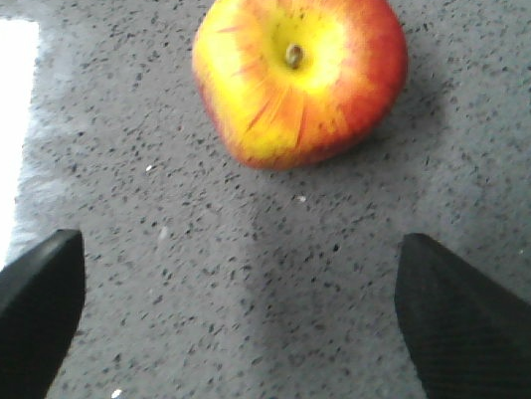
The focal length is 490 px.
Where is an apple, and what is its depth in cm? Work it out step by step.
Pixel: (300, 53)
Endpoints: (205, 106), (393, 13)
Apparent span = √((393 - 205)² + (106 - 13)²) = 210 px
Physical span ≈ 6.5 cm
Depth = focal length · physical span / apparent span = 490 · 6.5 / 210 = 15.2 cm
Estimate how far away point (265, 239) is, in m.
0.201
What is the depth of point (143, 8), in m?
0.215
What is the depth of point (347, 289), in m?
0.199
